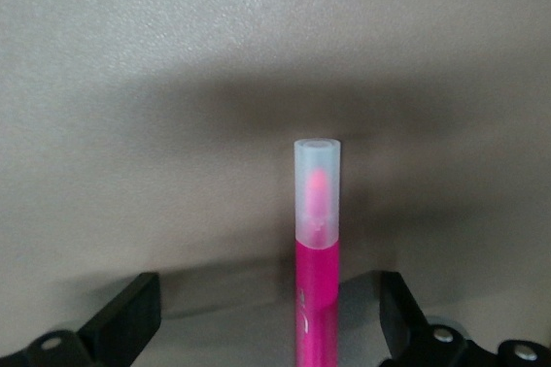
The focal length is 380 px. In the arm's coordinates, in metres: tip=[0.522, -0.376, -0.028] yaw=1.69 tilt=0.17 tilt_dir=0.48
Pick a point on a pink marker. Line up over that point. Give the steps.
Pink marker: at (316, 155)
Spot straight below the gripper: (270, 280)
Error right in the picture ~ 0.017 m
Error up in the picture ~ 0.065 m
Picture right, in the arm's axes = (cos(yaw), sin(yaw)) = (cos(1.69), sin(1.69)) = (-0.119, 0.993)
Picture up, in the arm's axes = (-sin(yaw), cos(yaw)) = (-0.993, -0.119)
Move = error right * picture right + error up * picture up = 0.017 * (-0.119, 0.993) + 0.065 * (-0.993, -0.119) = (-0.067, 0.009) m
New position = tip + move = (0.522, -0.376) + (-0.067, 0.009) = (0.455, -0.367) m
Distance to move = sqrt((-0.067)**2 + 0.009**2) = 0.068 m
Lined up already (within 0.02 m)? 0.068 >= 0.02, so no
